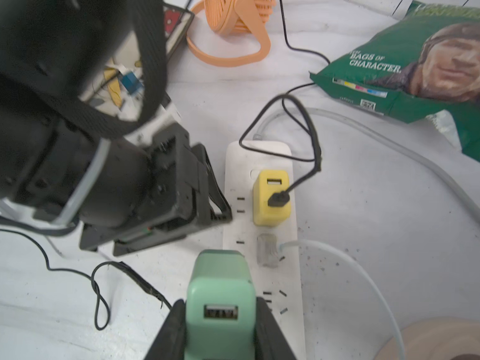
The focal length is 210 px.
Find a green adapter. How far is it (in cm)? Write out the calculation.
Location: (220, 299)
Edges: (186, 313), (255, 314)
Span in pixels = √((255 − 186)² + (314 − 313)²) = 69 px
True span ≈ 2.5 cm
Distance = focal length × true span / span in pixels = 210 × 2.5 / 69 = 7.6 cm
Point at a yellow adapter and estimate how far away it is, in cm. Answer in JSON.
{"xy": [272, 180], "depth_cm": 18.7}
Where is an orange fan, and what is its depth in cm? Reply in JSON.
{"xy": [232, 16], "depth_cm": 26.4}
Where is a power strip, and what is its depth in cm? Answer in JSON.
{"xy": [276, 282], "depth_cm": 21.4}
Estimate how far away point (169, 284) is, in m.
0.227
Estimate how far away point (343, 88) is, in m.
0.242
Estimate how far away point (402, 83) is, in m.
0.197
